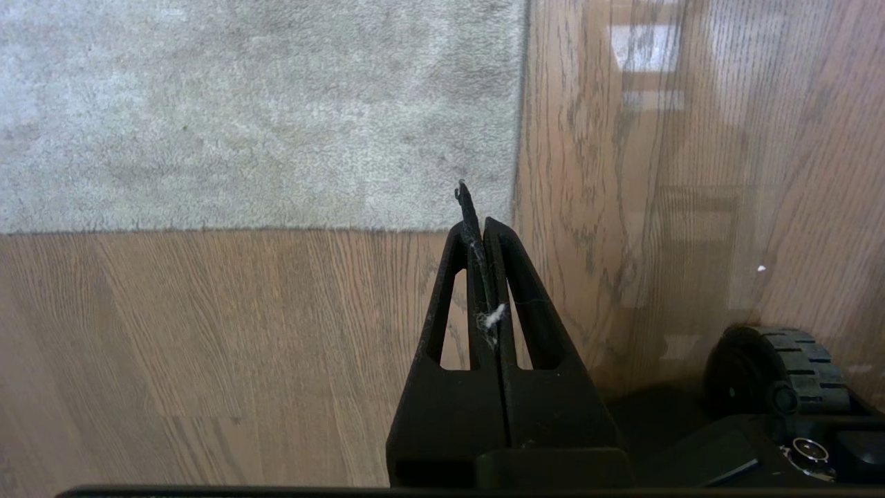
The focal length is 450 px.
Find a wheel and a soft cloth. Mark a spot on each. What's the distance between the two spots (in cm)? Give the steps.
Wheel: pixel (772, 372), depth ≈ 44.5 cm
Soft cloth: pixel (204, 115), depth ≈ 44.6 cm
Offset in the image plane ≈ 62.2 cm
Depth offset = 44.6 - 44.5 = 0.1 cm
Distance = sqrt(offset in the image plane^2 + depth offset^2) = sqrt(62.2^2 + 0.1^2) = 62.2 cm
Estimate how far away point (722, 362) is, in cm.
52.0
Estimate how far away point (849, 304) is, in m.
0.517
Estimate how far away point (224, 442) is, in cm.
63.9
